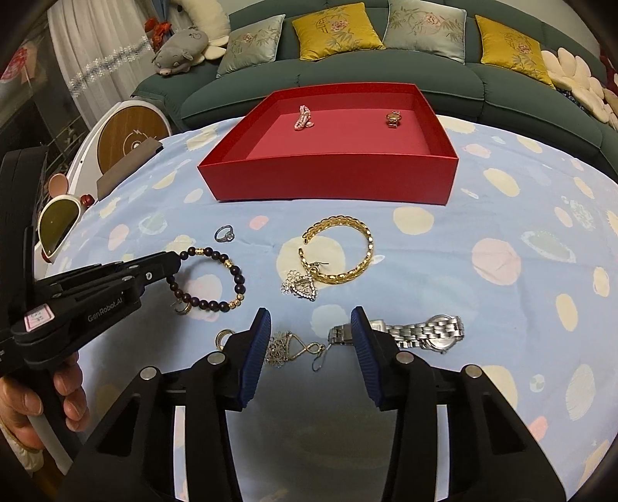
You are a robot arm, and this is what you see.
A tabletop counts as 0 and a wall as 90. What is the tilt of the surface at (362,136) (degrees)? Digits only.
0
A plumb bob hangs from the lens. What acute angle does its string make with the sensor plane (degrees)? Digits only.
52
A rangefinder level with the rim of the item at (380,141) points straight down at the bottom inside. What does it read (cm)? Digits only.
5
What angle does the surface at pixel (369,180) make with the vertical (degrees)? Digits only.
1
